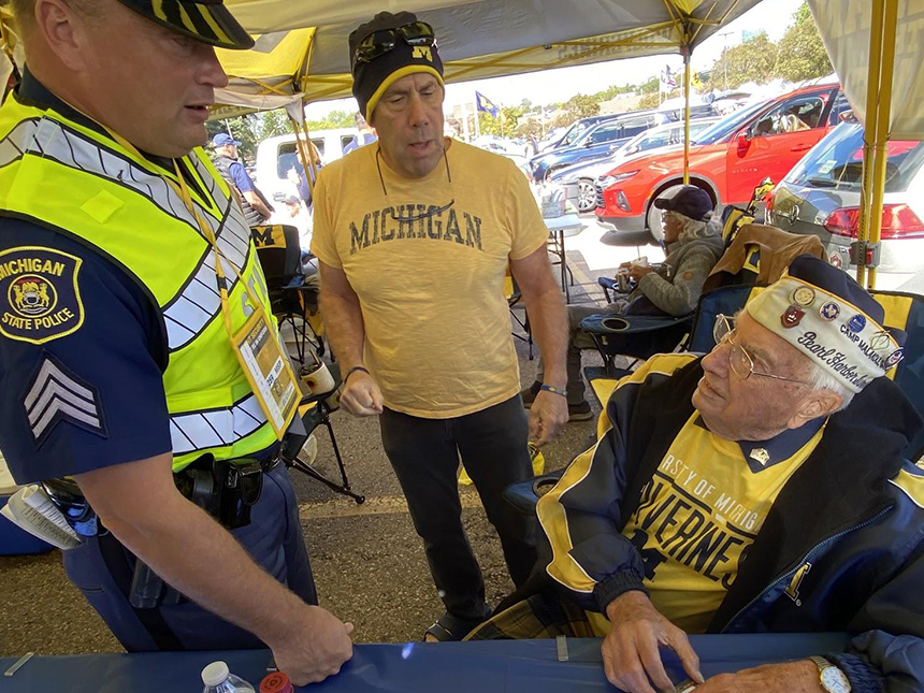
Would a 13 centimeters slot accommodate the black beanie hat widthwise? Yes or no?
No.
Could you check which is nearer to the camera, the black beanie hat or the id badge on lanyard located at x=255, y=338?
The id badge on lanyard.
